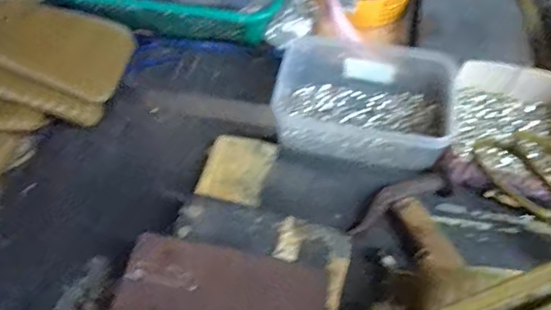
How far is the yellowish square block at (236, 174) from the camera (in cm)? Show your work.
Edge pixels: (206, 159), (267, 176)
Physical span ≈ 7.1 cm
Span in pixels = sqrt((267 - 206)^2 + (176 - 159)^2) = 63 px
Focal length ≈ 500 px
Distance from the camera = focal length * physical span / span in pixels = 500 * 7.1 / 63 = 56.3 cm
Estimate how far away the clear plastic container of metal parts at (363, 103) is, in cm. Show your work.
Edge pixels: (272, 93), (453, 115)
Physical span ≈ 21.5 cm
Span in pixels = sqrt((453 - 272)^2 + (115 - 93)^2) = 182 px
Distance from the camera = focal length * physical span / span in pixels = 500 * 21.5 / 182 = 59.1 cm
